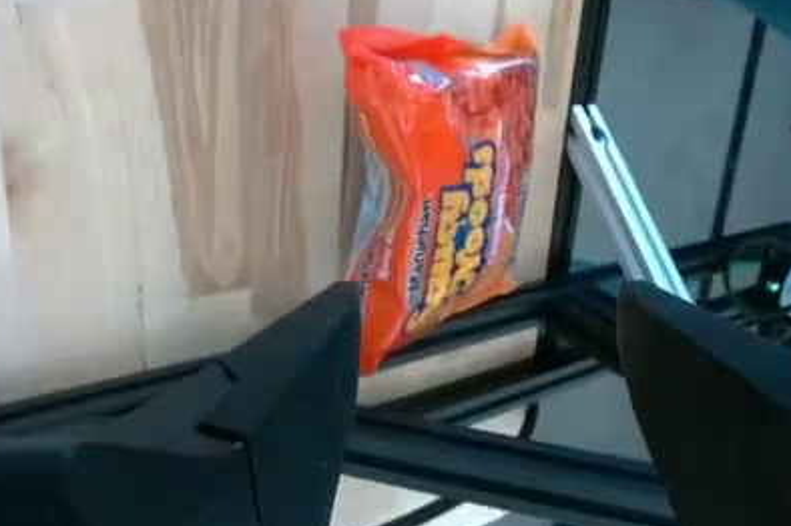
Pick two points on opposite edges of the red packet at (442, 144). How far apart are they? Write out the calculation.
True span ≈ 12.6 cm
Endpoints: (438, 34), (450, 317)
Span in the image = √((450 − 438)² + (317 − 34)²) = 283 px
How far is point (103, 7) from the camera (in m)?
0.226
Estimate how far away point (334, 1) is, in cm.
27.4
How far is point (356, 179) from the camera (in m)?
0.307
